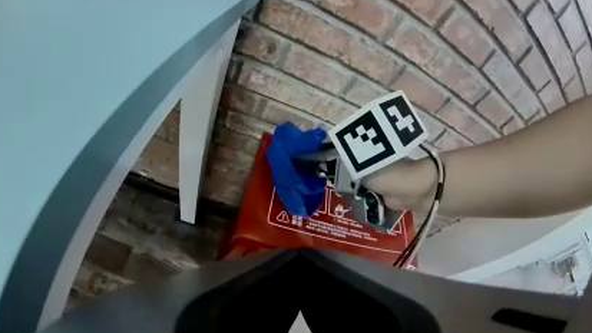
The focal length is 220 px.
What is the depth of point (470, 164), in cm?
17.5
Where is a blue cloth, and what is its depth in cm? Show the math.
Location: (294, 162)
Edge pixels: (296, 127), (296, 216)
Apparent size = 216 - 127 = 89 px
Actual size ≈ 14.7 cm
Depth = focal length × actual size / apparent size = 220 × 14.7 / 89 = 36.3 cm
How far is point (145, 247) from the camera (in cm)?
60.8
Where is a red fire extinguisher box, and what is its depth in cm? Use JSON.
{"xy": [284, 217], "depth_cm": 31.3}
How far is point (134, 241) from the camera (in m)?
0.599
